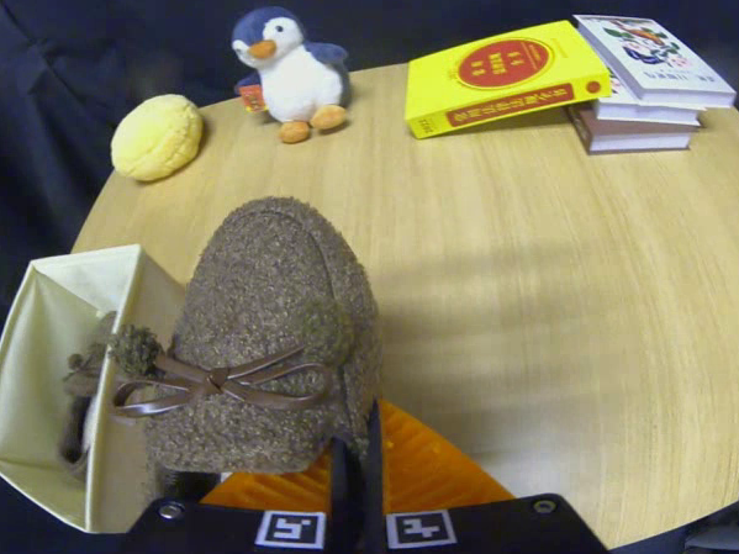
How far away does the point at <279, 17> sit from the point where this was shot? about 42.0 cm
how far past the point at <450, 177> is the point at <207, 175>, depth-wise about 11.1 cm
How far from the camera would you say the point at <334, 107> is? about 51.2 cm
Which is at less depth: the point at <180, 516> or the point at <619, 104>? the point at <180, 516>
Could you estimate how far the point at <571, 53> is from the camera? about 38.5 cm
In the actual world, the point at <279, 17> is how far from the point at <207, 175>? about 28.8 cm
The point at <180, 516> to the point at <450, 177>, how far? about 44.9 cm
